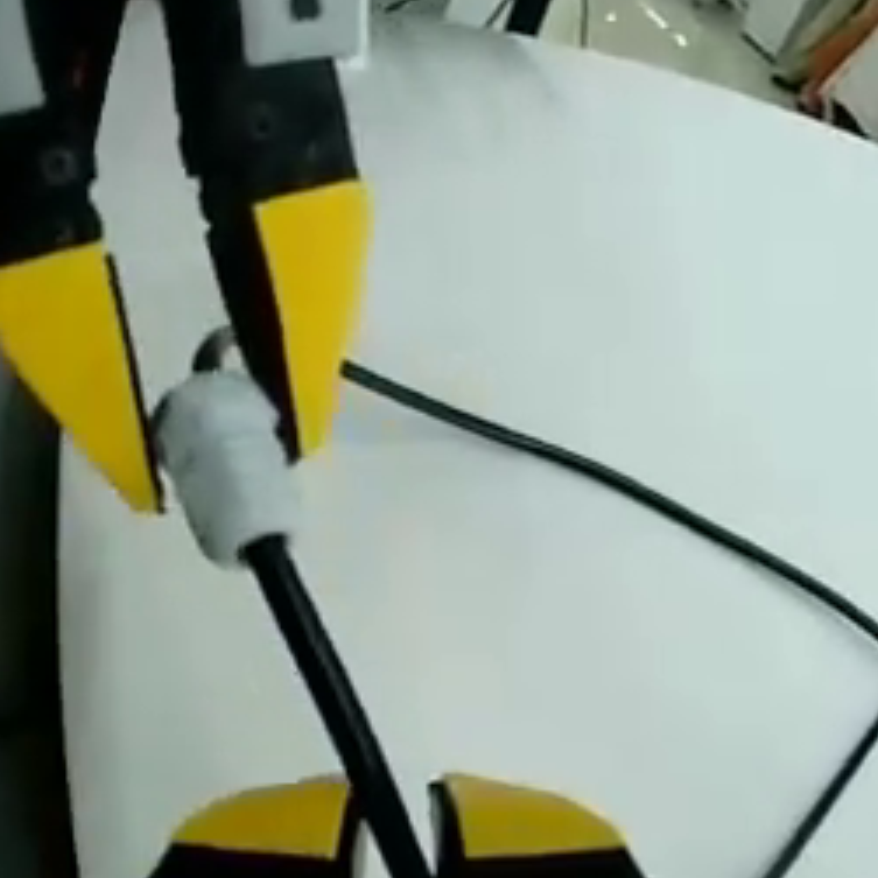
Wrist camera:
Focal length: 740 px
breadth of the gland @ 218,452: 2.1 cm.
